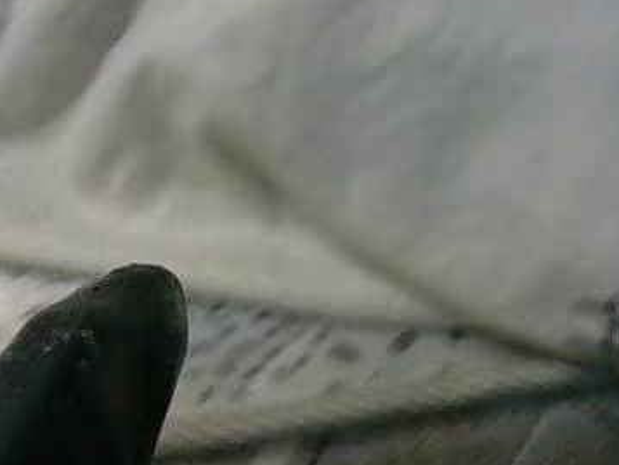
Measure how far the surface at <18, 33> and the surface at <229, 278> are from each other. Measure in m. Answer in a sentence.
The distance separating the surface at <18, 33> and the surface at <229, 278> is roughly 0.102 m.
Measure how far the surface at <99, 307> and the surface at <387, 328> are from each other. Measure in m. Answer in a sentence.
The distance separating the surface at <99, 307> and the surface at <387, 328> is roughly 0.131 m.
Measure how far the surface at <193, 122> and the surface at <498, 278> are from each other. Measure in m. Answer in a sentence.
The distance separating the surface at <193, 122> and the surface at <498, 278> is roughly 0.098 m.
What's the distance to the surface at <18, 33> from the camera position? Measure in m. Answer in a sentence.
The surface at <18, 33> lies at roughly 0.231 m from the camera.
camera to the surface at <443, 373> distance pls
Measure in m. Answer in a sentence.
The distance from the camera to the surface at <443, 373> is 0.191 m.
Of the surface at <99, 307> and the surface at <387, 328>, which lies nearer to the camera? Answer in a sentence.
Between the surface at <99, 307> and the surface at <387, 328>, the one more in the foreground is the surface at <99, 307>.
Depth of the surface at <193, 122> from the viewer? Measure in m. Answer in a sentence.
Relative to the camera, the surface at <193, 122> sits at a depth of 0.210 m.
